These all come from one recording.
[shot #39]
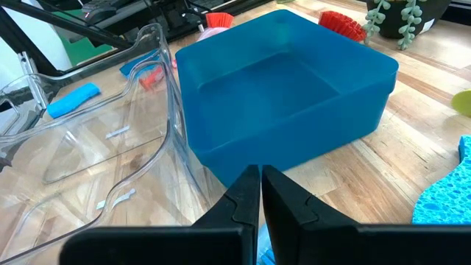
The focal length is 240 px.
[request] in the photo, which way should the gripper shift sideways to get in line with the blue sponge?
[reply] Right.
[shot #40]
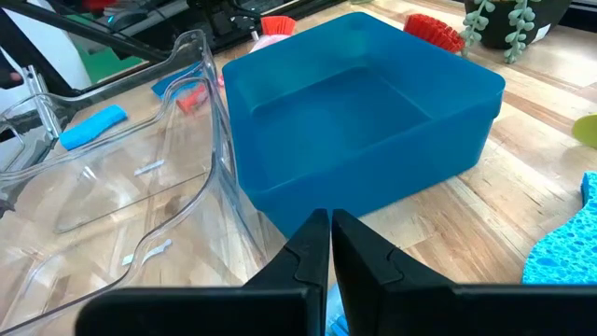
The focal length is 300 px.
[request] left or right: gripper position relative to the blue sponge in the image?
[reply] Left.
